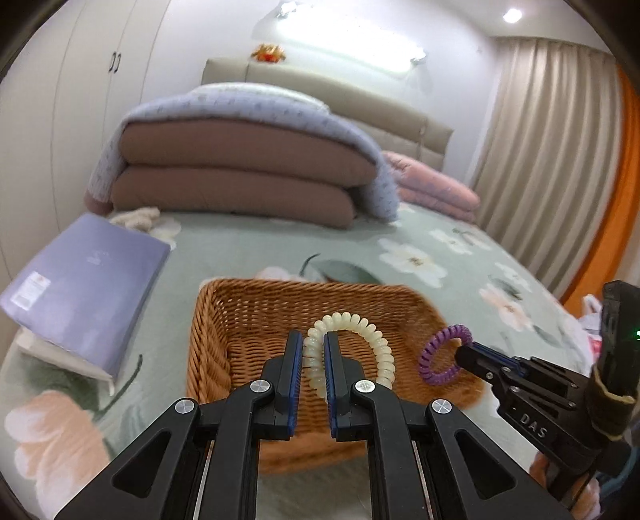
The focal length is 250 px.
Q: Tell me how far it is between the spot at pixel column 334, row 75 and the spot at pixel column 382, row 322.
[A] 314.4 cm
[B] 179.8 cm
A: [B]
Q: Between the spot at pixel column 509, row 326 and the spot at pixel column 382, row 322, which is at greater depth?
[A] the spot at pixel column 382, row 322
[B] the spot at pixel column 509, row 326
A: [B]
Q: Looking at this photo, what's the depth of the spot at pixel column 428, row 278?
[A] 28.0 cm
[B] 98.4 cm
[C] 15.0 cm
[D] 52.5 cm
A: [D]
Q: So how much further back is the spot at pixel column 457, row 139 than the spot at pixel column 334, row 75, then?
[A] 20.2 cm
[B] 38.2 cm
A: [B]
